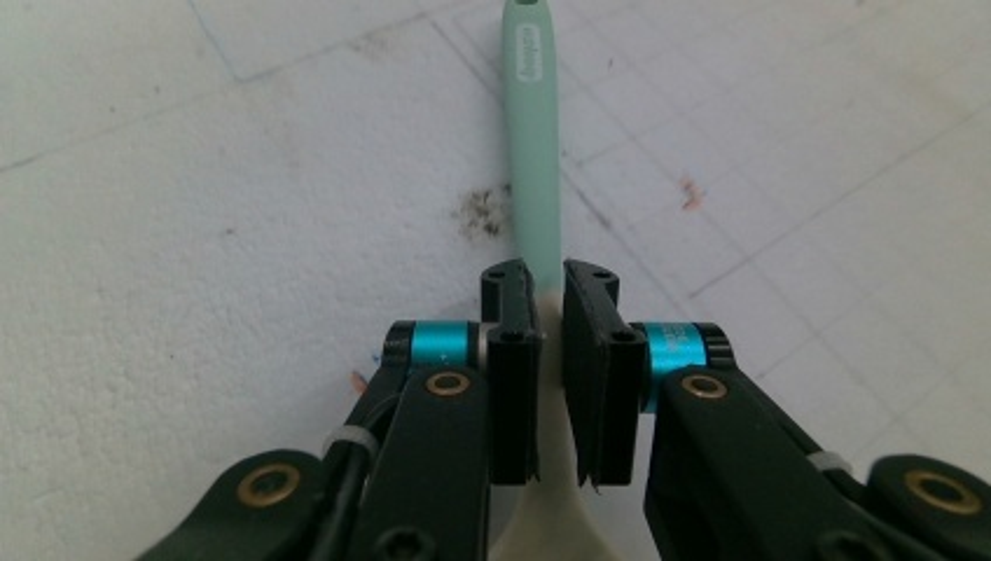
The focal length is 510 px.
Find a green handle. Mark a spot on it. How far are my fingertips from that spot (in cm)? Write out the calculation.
Where the fingertips would meet: at (539, 314), depth ≈ 11.4 cm
Green handle: at (527, 54), depth ≈ 14.8 cm
Ahead = object depth - fingertip depth = 14.8 - 11.4 = 3.4 cm
Right of the fingertips ≈ 0.0 cm
Down from the fingertips ≈ -7.3 cm
Distance = √(ahead² + right² + down²) = √(3.4² + 0.0² + (-7.3)²) = 8.1 cm
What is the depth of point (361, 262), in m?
0.128
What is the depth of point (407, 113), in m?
0.152
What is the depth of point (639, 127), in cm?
15.3
